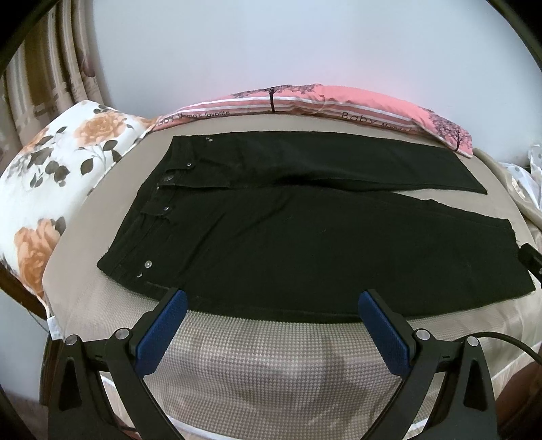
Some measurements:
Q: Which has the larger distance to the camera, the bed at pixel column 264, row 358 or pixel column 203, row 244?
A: That would be pixel column 203, row 244.
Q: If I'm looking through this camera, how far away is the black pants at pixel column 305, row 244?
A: About 23.8cm.
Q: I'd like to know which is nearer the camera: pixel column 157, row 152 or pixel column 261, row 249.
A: Pixel column 261, row 249 is the nearer one.
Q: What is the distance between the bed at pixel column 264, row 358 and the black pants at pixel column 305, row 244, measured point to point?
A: Approximately 13.3cm.
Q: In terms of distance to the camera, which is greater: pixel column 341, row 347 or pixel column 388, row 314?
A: Pixel column 341, row 347.
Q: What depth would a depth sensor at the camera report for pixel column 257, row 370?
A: Approximately 15.1cm.
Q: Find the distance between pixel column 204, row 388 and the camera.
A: Approximately 14.0cm.
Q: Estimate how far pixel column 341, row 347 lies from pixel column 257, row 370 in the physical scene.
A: Straight line: 7.8cm.
